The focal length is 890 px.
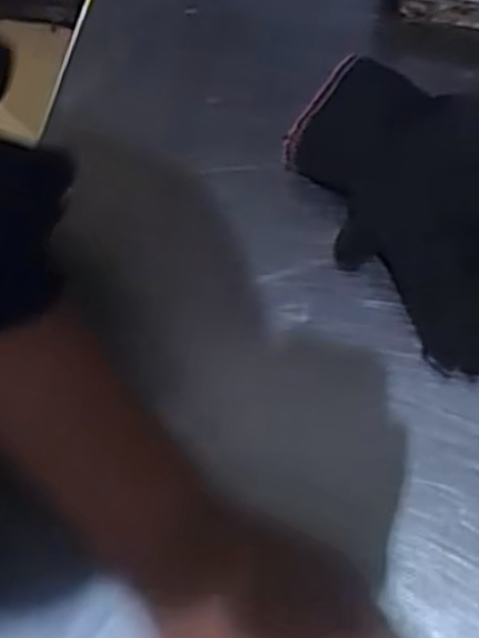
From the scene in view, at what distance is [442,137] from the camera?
41.4 centimetres

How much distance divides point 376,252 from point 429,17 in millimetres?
141

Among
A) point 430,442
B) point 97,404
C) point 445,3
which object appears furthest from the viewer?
point 445,3

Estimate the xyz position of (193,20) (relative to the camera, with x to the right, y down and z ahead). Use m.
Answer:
(-0.042, -0.280, 0.823)

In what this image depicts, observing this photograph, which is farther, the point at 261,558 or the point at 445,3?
the point at 445,3

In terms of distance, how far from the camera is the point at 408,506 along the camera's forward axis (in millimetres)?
378

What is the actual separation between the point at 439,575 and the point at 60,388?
17.2 centimetres

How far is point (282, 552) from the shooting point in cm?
35.3

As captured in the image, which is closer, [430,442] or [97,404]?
[97,404]

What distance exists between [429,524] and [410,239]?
12.6 cm

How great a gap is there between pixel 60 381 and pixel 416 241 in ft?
0.564

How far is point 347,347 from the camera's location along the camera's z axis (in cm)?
40.3

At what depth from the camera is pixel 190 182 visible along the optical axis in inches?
16.74

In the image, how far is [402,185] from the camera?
412 mm

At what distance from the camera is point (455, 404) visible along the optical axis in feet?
1.266

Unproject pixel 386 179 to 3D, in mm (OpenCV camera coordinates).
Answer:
(70, -67, 415)

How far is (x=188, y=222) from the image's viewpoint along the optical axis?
0.424m

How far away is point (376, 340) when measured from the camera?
1.318ft

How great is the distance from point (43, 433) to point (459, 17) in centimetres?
29.8

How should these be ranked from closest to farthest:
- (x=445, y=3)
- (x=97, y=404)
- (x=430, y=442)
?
(x=97, y=404), (x=430, y=442), (x=445, y=3)

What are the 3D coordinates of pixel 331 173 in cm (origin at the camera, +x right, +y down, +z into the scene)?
(4.5, -7.0, 42.4)
